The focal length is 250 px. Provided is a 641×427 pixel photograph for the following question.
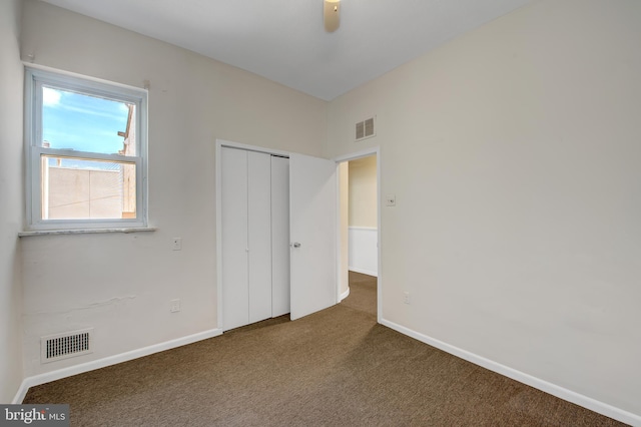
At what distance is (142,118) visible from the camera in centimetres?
242

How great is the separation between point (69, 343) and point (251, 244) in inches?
67.6

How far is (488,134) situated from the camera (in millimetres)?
2197

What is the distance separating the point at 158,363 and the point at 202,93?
2628 millimetres

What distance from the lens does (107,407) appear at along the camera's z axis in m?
1.71

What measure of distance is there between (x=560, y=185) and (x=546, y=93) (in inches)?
27.8

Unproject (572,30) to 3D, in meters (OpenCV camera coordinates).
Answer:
(1.80, -1.30, 1.80)

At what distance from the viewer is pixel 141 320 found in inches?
91.4

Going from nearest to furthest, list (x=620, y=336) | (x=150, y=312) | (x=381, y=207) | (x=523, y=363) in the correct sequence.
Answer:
(x=620, y=336) < (x=523, y=363) < (x=150, y=312) < (x=381, y=207)

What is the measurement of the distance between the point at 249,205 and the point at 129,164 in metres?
1.22

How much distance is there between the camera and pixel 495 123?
2.15 metres

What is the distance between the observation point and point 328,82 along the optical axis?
3209 millimetres

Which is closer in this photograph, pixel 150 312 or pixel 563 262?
pixel 563 262

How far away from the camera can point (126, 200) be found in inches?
92.6

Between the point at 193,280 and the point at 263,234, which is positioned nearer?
the point at 193,280

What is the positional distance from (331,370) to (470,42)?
3.16 m

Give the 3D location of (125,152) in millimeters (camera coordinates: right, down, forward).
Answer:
(-1825, -568, 2361)

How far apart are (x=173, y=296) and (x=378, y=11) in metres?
3.15

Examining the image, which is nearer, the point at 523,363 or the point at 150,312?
the point at 523,363

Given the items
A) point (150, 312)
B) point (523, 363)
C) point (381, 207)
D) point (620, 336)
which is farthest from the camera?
point (381, 207)

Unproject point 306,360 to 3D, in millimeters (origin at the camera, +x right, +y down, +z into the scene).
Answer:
(-122, 1323, 2271)

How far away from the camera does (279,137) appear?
3.25 meters

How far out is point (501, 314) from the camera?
2119 mm
